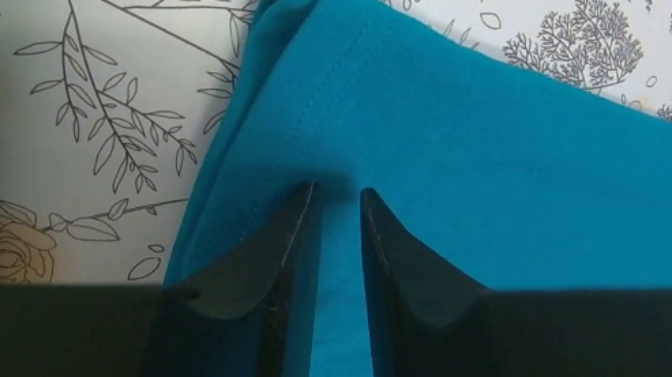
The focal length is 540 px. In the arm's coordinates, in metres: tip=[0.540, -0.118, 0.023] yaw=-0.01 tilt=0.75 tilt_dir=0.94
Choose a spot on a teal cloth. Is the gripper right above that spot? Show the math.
Teal cloth: at (540, 184)
Spot straight below the gripper: (333, 193)
Error right in the picture ≈ 0.079 m
Error up in the picture ≈ -0.011 m
Picture right, in the arm's axes = (cos(yaw), sin(yaw)) = (cos(-0.01), sin(-0.01)) = (1.000, -0.010)
Picture up, in the arm's axes = (-sin(yaw), cos(yaw)) = (0.010, 1.000)
Move = error right × picture right + error up × picture up = 0.079 × (1.000, -0.010) + (-0.011) × (0.010, 1.000) = (0.079, -0.012) m
New position = tip + move = (0.540, -0.118) + (0.079, -0.012) = (0.619, -0.130) m
Length of the move = √(0.079² + (-0.012)²) = 0.080 m
Lined up (within 0.02 m)? 0.080 ≥ 0.02, so no
